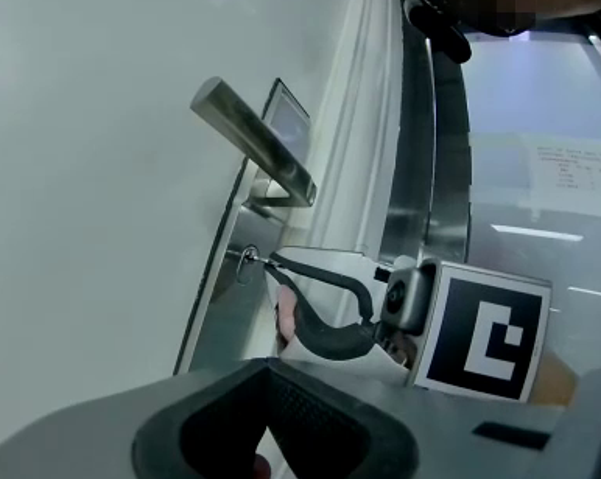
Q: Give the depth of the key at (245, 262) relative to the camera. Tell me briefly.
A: About 223 mm from the camera.
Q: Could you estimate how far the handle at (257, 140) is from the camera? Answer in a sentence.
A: I'd say 149 mm.
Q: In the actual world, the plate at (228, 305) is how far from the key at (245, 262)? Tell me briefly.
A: About 46 mm, straight-line.
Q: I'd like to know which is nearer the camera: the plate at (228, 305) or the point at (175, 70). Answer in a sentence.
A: The point at (175, 70) is closest.
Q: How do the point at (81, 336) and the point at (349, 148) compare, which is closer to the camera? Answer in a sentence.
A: The point at (81, 336) is in front.
